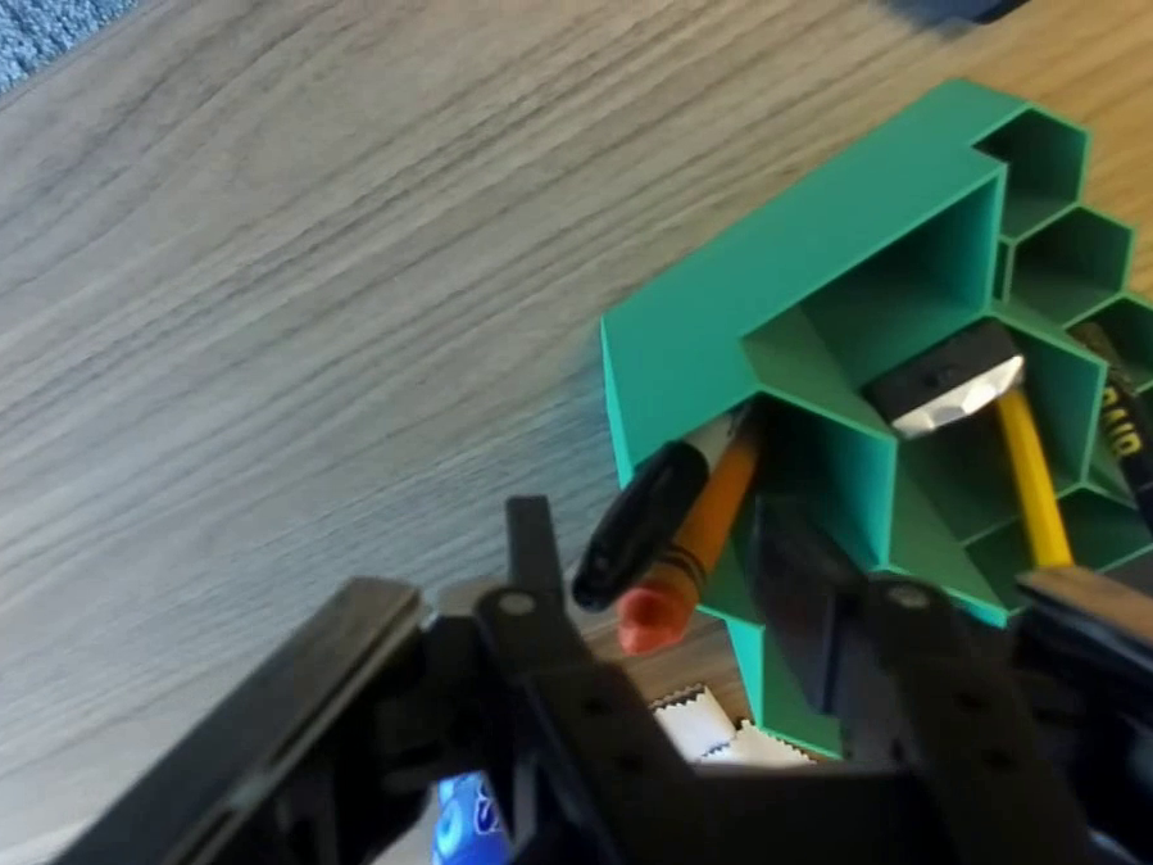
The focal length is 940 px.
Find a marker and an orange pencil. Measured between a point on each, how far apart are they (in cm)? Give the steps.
Marker: pixel (649, 508), depth ≈ 17.8 cm
Orange pencil: pixel (661, 601), depth ≈ 18.5 cm
Gap in the image plane ≈ 1.9 cm
Depth gap = 18.5 - 17.8 = 0.7 cm
Straight-line distance = √(gap in the image plane² + depth gap²) = √(1.9² + 0.7²) = 2.0 cm
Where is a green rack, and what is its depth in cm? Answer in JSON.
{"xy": [935, 232], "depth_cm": 20.7}
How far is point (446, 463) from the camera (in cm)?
28.9
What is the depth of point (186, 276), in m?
0.266
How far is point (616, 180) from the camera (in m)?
0.247
